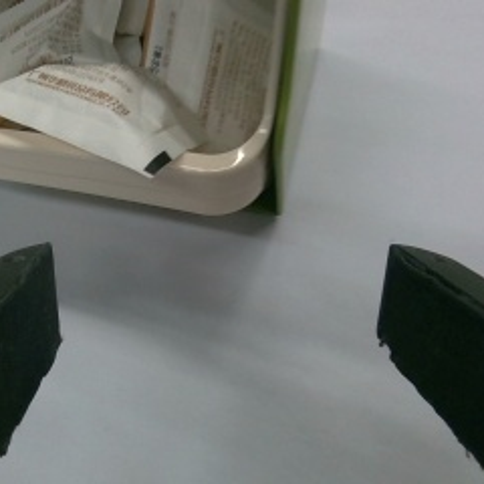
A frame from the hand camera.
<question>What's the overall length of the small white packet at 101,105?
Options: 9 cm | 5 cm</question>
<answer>5 cm</answer>
